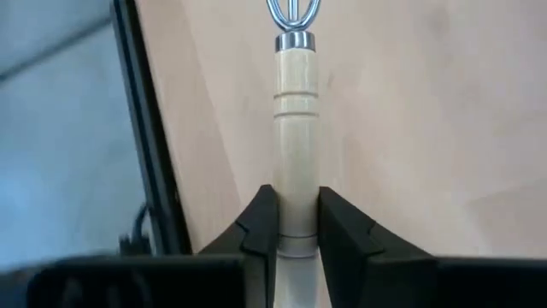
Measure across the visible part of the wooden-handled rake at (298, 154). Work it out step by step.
Real span ≈ 1.5 cm
Endpoints: (275, 154), (318, 154)
Span in pixels = 318 - 275 = 43 px
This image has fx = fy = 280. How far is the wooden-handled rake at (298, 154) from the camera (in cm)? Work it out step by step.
Distance = focal length × real span / span in pixels = 280 × 1.5 / 43 = 9.8 cm
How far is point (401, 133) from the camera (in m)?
0.19
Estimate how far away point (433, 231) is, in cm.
17.0
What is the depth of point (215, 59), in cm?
23.7
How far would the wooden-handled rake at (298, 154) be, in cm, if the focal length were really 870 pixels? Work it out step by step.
Distance = focal length × real span / span in pixels = 870 × 1.5 / 43 = 30.3 cm
